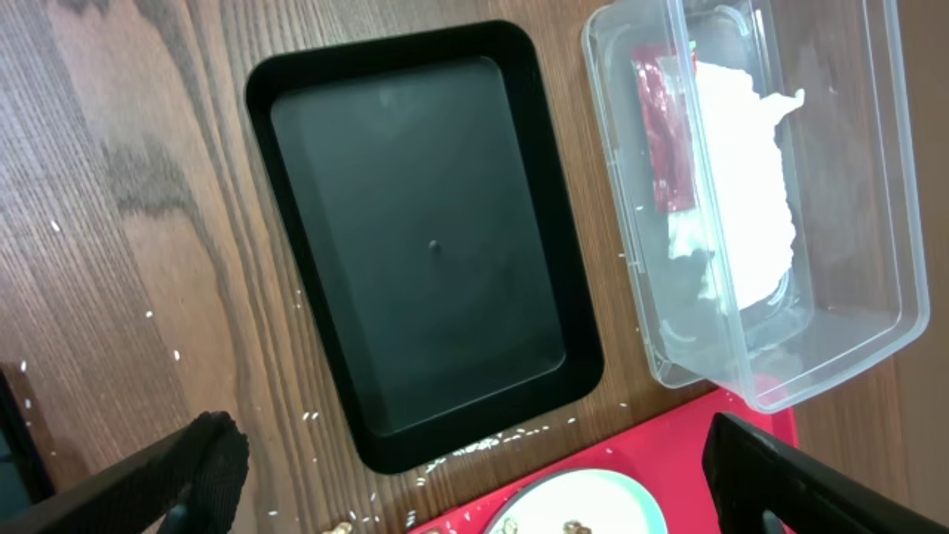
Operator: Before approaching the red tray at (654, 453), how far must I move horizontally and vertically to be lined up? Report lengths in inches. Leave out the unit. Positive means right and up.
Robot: 6.3, -10.4
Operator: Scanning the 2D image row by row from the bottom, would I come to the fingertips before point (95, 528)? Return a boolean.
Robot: False
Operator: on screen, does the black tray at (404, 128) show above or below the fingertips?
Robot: Above
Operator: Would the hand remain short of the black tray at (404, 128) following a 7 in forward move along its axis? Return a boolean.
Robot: True
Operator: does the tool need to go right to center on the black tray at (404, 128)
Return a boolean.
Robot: False
